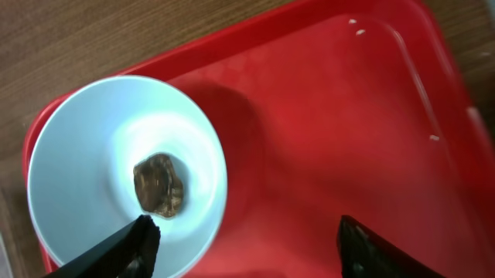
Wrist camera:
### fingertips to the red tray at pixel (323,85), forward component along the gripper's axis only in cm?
10.2 cm

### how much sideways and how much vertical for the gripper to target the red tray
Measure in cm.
5.3 cm to the right, 3.0 cm up

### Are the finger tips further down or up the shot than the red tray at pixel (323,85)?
down

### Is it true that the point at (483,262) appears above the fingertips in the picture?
no

